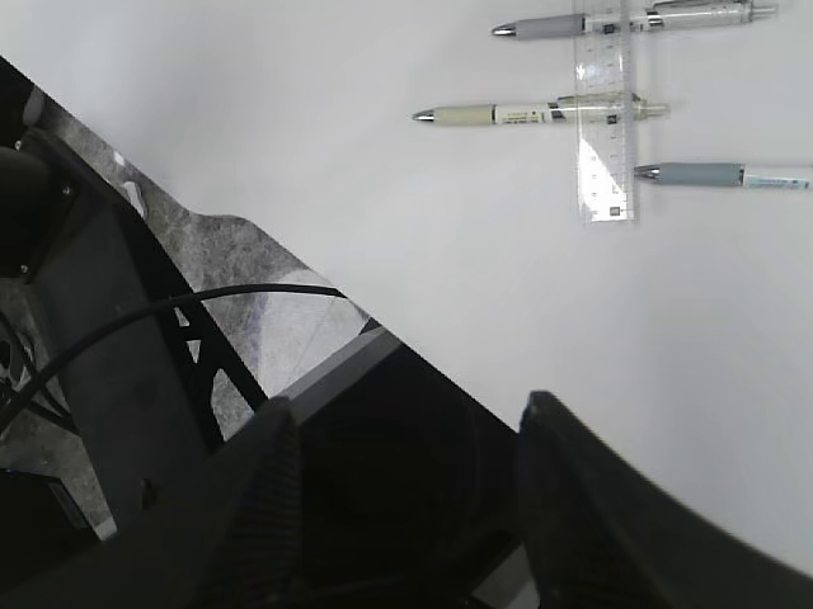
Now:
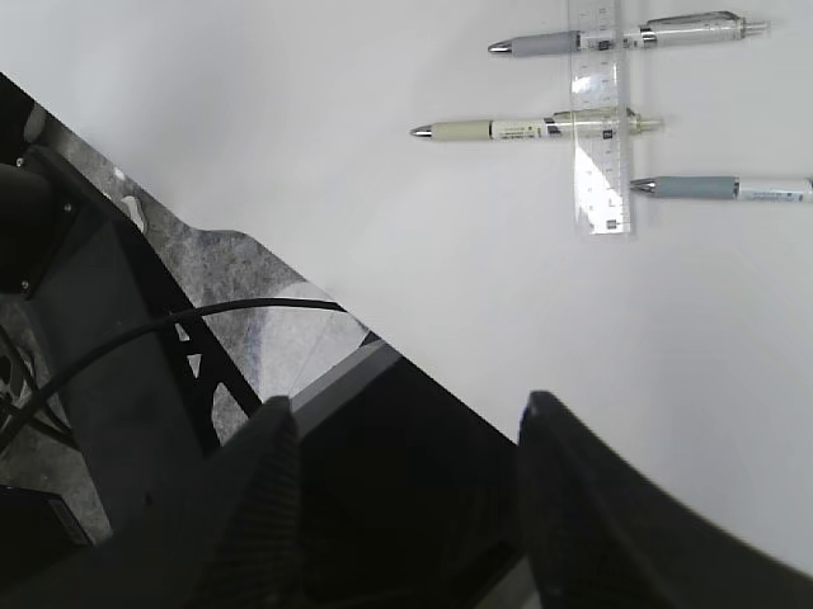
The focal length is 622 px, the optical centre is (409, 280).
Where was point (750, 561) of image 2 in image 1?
on the gripper
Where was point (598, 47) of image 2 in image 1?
[604, 30]
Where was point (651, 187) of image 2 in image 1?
[655, 173]
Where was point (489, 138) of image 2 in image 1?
[492, 123]
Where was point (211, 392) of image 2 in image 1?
[210, 378]
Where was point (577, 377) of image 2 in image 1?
[578, 365]
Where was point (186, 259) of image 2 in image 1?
[186, 245]
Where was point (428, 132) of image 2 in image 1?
[430, 117]
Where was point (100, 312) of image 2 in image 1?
[100, 297]
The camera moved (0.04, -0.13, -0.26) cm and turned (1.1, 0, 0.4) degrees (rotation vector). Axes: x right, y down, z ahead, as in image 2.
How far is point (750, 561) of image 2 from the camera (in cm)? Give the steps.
In image 1: it moves with the camera, so can't triangulate
Estimated depth: about 6.7 cm
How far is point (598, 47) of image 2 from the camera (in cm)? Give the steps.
In image 1: (604, 30)
Lens distortion: small
Without the rotation = (604, 30) rotated by (-1.1, 0, -0.4) degrees = (601, 42)
Shift in y = 42 - 47 = -5 px, too small to triangulate
Estimated depth: about 35.5 cm
